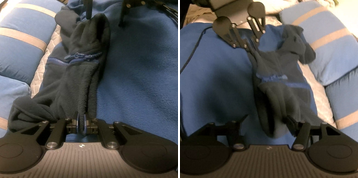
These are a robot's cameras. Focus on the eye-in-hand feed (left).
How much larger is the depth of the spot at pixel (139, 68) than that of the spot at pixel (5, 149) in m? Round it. The difference in camera distance, the spot at pixel (139, 68) minus the spot at pixel (5, 149), is 0.08 meters.
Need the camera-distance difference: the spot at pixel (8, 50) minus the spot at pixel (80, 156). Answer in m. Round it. Measured from the camera, the spot at pixel (8, 50) sits behind the spot at pixel (80, 156) by 0.25 meters.
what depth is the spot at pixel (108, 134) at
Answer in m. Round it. The spot at pixel (108, 134) sits 0.07 meters from the camera.
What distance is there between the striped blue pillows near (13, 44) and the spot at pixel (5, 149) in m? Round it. Between the striped blue pillows near (13, 44) and the spot at pixel (5, 149), the distance is 0.44 meters.
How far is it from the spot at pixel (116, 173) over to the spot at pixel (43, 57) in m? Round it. The estimated distance from the spot at pixel (43, 57) to the spot at pixel (116, 173) is 0.45 meters.
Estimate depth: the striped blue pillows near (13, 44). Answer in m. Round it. Seen from the camera, the striped blue pillows near (13, 44) lies at a depth of 0.31 meters.
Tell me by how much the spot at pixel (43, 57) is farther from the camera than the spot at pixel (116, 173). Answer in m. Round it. The range offset of the spot at pixel (43, 57) beyond the spot at pixel (116, 173) is 0.36 meters.
